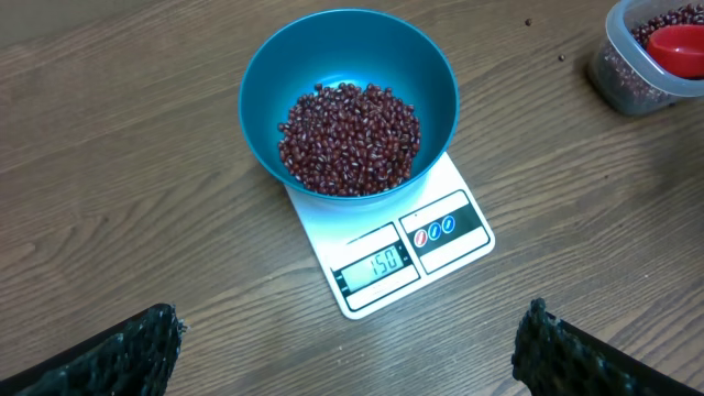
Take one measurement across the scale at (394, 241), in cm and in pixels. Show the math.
True size ~ 15.2 cm
Opposite edges: (316, 256), (464, 182)
Size in the image = sqrt((464 - 316)**2 + (256 - 182)**2) = 165 px
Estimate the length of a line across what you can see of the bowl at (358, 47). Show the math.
True size ~ 16.7 cm
Opposite edges: (239, 105), (459, 105)
Size in the image = 459 - 239 = 220 px
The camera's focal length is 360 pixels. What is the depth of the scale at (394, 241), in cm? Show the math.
Distance = focal length * true size / size in the image = 360 * 15.2 / 165 = 33.2 cm
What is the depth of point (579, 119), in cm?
38.2
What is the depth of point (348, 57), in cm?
33.5
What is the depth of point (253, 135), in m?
0.275
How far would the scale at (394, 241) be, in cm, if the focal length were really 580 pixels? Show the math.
Distance = focal length * true size / size in the image = 580 * 15.2 / 165 = 53.4 cm
